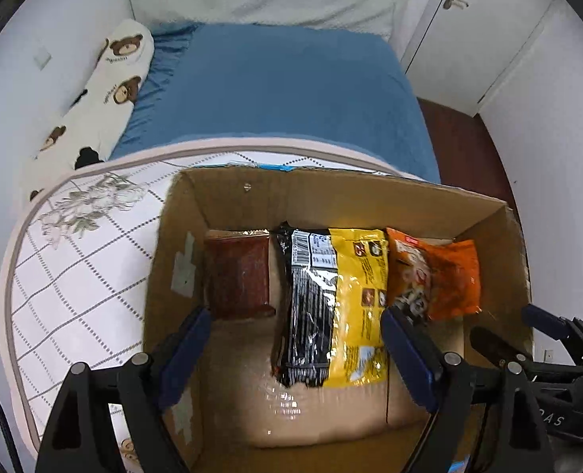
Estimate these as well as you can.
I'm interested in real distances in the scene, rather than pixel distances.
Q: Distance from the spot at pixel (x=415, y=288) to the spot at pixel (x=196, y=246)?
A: Approximately 0.205 meters
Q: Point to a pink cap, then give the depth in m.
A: This image doesn't seem to have a pink cap in it.
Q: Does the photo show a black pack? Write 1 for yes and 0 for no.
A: 1
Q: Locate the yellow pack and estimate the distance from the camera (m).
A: (x=358, y=301), 0.204 meters
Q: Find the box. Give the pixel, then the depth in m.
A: (x=181, y=225), 0.171 meters
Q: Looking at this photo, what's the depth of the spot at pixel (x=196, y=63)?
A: Approximately 0.765 meters
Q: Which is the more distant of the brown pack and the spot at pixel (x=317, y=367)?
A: The brown pack
